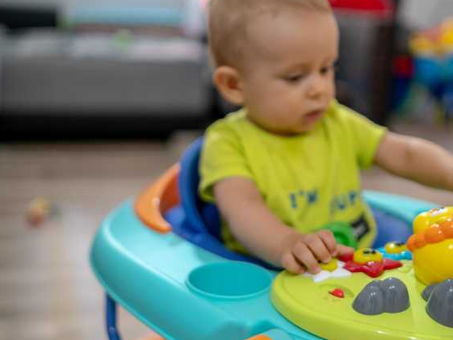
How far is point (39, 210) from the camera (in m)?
1.683
